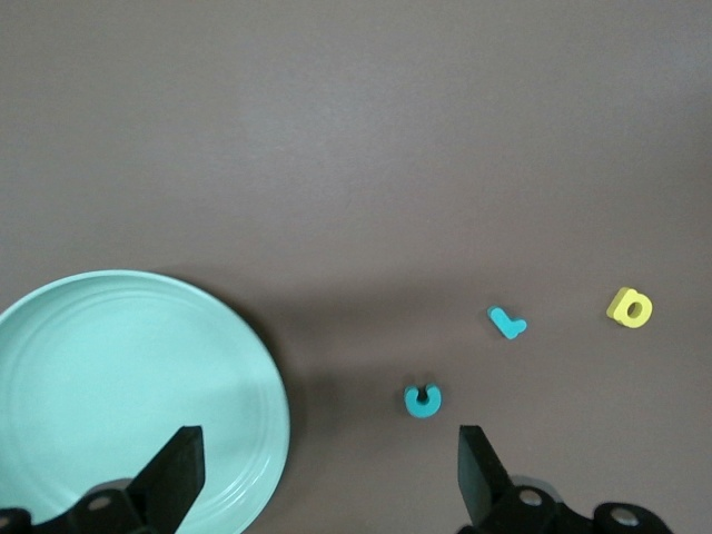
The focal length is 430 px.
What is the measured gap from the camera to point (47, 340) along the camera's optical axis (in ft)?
0.90

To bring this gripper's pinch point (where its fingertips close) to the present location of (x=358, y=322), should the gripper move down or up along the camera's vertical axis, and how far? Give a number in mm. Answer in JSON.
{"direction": "up", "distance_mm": 28}

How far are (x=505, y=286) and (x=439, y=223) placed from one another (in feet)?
0.21

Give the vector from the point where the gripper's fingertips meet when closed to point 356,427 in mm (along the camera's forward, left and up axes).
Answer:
(137, -8, -47)

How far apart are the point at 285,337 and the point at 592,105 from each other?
0.836 ft

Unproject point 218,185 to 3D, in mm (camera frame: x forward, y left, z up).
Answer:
(275, 90, 55)

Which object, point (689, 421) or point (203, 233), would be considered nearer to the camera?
point (203, 233)

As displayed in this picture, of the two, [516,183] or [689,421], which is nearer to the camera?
[516,183]

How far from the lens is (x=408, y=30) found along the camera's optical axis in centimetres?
26.9

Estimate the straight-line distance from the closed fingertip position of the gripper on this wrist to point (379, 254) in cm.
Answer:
14.5

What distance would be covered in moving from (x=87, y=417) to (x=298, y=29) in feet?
0.94

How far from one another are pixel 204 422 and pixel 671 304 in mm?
335

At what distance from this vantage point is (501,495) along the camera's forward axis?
111 mm

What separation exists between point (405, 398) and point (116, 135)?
0.25 metres

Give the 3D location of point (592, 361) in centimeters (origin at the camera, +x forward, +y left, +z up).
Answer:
(30.5, -16.6, -6.4)

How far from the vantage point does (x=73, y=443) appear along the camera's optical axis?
0.28 m

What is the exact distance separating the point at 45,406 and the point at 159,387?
75 millimetres

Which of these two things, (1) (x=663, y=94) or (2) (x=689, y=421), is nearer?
(1) (x=663, y=94)

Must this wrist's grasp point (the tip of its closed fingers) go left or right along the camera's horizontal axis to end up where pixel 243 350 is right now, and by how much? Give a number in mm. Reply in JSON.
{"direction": "left", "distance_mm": 65}

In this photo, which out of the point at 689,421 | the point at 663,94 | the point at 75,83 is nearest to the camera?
the point at 75,83

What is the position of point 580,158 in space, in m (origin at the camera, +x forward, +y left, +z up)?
(0.286, -0.147, 0.076)

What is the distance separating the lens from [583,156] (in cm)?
28.5

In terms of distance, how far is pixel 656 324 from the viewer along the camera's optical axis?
304mm

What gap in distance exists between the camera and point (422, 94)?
0.27m

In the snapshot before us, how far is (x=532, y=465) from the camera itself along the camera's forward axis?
0.31 metres

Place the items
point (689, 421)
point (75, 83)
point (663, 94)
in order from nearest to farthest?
point (75, 83) → point (663, 94) → point (689, 421)

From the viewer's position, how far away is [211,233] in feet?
0.91
